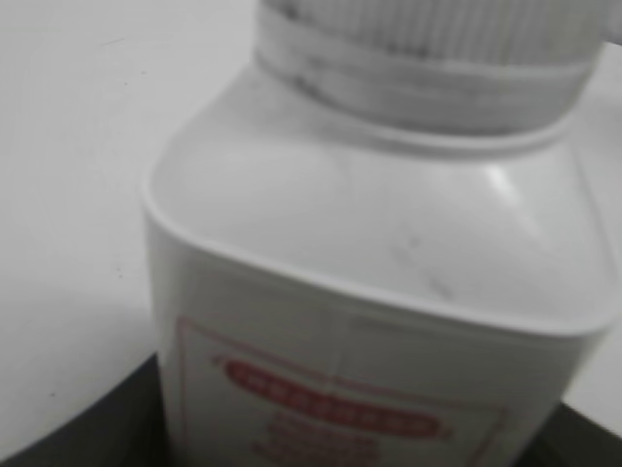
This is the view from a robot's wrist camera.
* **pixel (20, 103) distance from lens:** 9.3 inches
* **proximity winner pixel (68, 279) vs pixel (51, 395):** Pixel (51, 395)
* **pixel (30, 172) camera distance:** 8.1 inches
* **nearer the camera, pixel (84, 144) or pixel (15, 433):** Pixel (15, 433)
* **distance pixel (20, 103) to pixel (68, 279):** 4.5 inches
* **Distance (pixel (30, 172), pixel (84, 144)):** 1.1 inches
